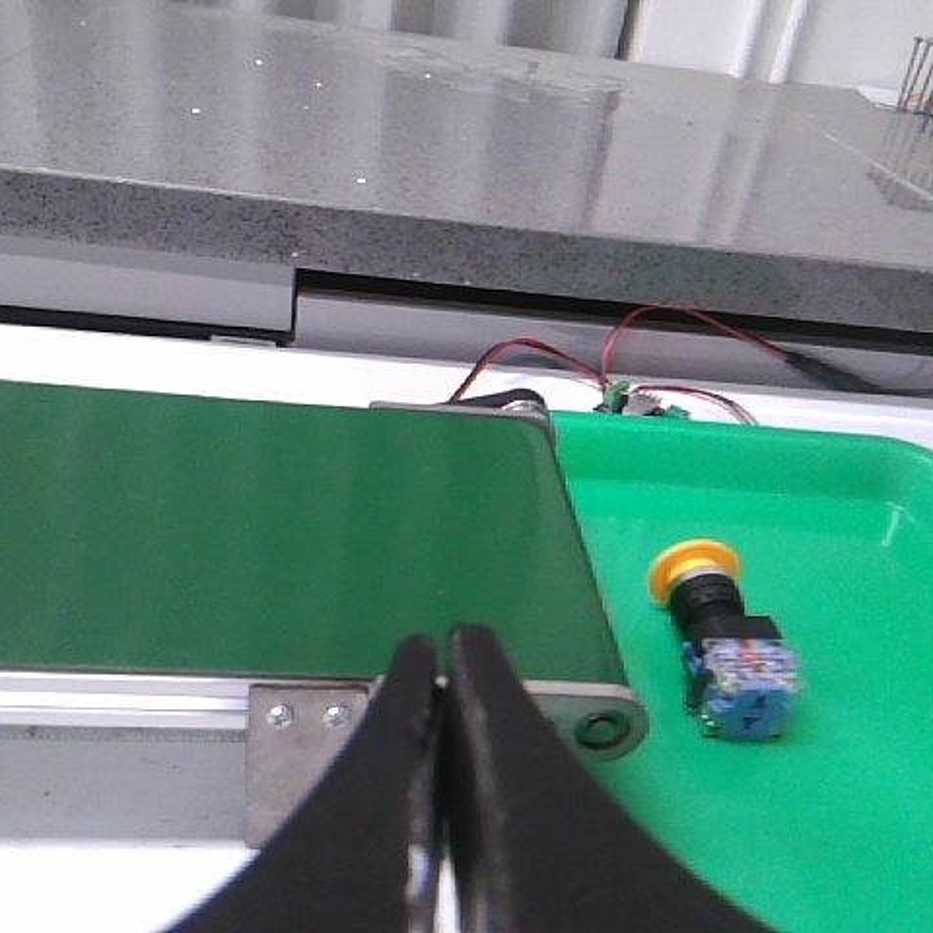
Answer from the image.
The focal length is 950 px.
**Under 30 inches from my fingertips to the green tray at pixel column 912, row 780? Return JSON.**
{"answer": true}

**Measured only along the gripper's pointing direction, how far away from the fingertips is the button at pixel column 722, row 644, in inches? Return JSON.**
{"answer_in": 8.2}

**State whether the button at pixel column 722, row 644 appears left or right of the gripper. Return JSON.**
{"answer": "right"}

